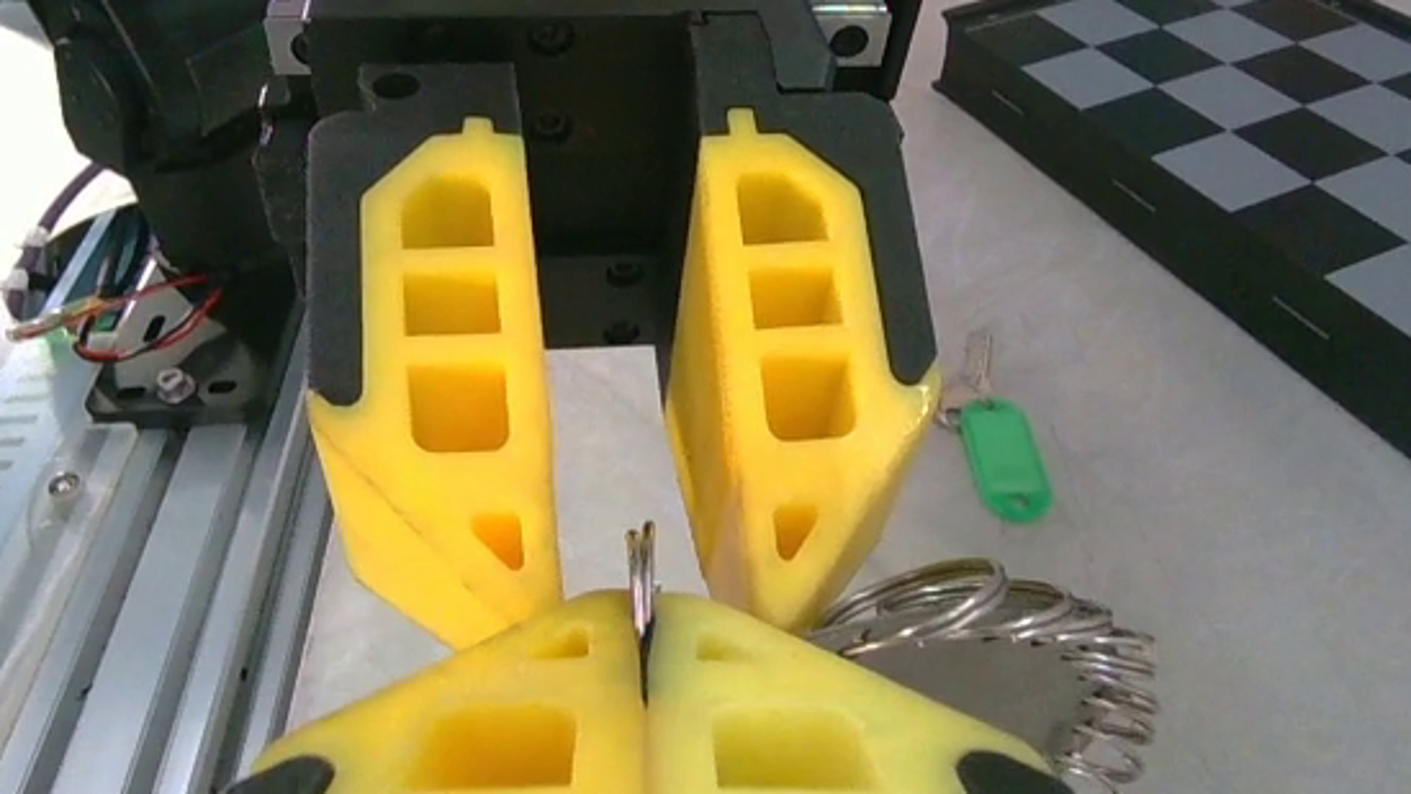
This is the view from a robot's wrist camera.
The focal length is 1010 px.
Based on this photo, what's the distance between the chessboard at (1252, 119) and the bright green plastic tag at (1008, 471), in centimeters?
Straight line: 19.8cm.

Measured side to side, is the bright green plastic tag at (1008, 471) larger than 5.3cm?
No.

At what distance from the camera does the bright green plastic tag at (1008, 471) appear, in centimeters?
It's 32.9cm away.

